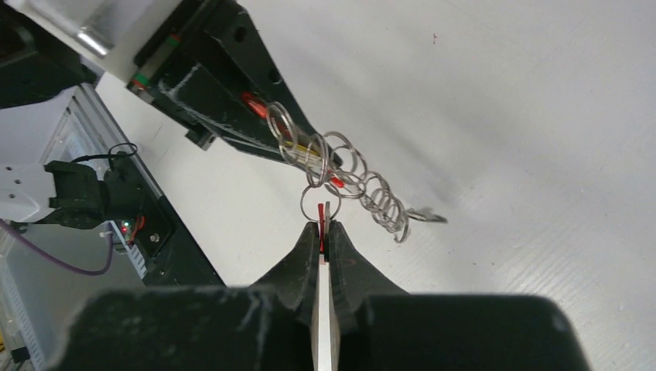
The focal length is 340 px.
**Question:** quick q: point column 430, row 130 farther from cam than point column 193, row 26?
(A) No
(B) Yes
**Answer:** (B) Yes

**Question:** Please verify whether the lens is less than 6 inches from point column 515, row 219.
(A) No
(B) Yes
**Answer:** (A) No

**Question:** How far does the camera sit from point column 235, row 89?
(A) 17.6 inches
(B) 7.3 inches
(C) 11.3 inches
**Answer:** (B) 7.3 inches

